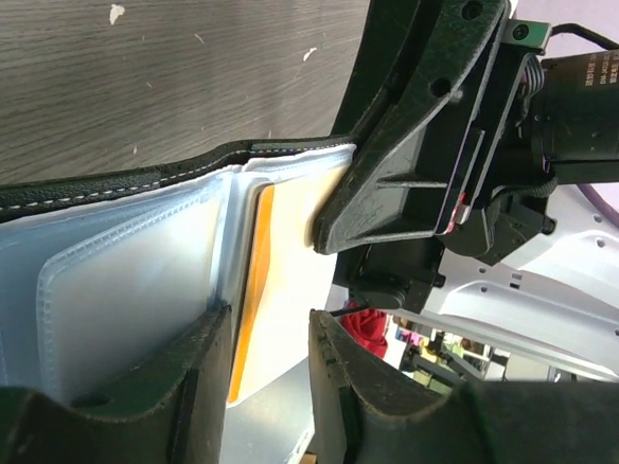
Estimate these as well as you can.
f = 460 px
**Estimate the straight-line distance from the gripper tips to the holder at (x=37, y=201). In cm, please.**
7.8 centimeters

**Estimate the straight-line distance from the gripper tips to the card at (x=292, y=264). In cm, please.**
2.2 centimeters

